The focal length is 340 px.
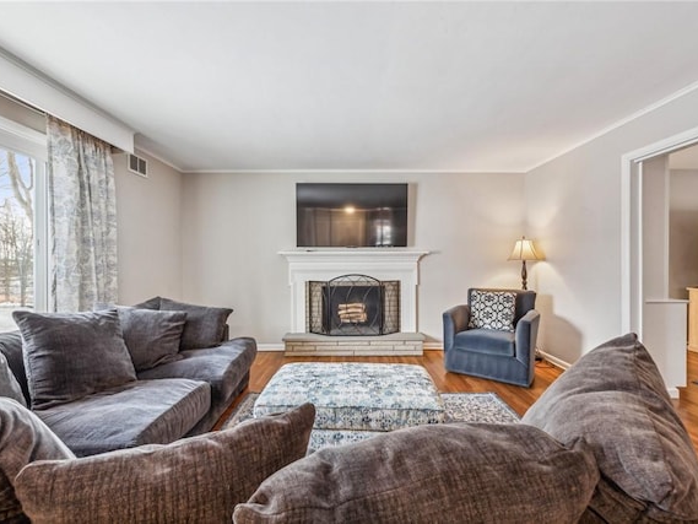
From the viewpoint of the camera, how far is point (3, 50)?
189 cm

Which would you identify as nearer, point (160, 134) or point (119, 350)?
point (119, 350)

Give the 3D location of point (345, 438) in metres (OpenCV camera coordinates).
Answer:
(-0.02, 0.97, 1.85)

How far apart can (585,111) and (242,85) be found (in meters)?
2.57

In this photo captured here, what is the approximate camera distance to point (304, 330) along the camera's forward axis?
4330mm

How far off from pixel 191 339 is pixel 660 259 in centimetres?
396

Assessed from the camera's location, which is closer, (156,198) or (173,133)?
(173,133)

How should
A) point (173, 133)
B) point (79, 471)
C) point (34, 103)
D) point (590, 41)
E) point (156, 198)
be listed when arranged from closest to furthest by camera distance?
point (79, 471) → point (590, 41) → point (34, 103) → point (173, 133) → point (156, 198)

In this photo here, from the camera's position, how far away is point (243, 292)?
4.39 meters

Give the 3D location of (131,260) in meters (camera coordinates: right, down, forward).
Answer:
(-2.14, -0.01, 3.33)

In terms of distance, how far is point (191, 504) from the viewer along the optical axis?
51 cm

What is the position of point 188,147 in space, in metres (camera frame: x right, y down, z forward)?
(-1.64, -1.17, 3.44)

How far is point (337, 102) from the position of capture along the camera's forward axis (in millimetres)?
2437

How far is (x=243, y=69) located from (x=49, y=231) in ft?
6.16

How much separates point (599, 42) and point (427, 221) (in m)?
2.74

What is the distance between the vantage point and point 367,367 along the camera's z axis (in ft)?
8.16

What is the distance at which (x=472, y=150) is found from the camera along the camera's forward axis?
11.7ft

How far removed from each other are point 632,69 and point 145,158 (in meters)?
4.14

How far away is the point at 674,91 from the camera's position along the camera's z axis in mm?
2317

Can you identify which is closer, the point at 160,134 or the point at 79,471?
the point at 79,471

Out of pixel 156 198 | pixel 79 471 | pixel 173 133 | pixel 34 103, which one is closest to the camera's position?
pixel 79 471

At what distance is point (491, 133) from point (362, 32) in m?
1.83

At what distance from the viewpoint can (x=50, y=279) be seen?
2458mm
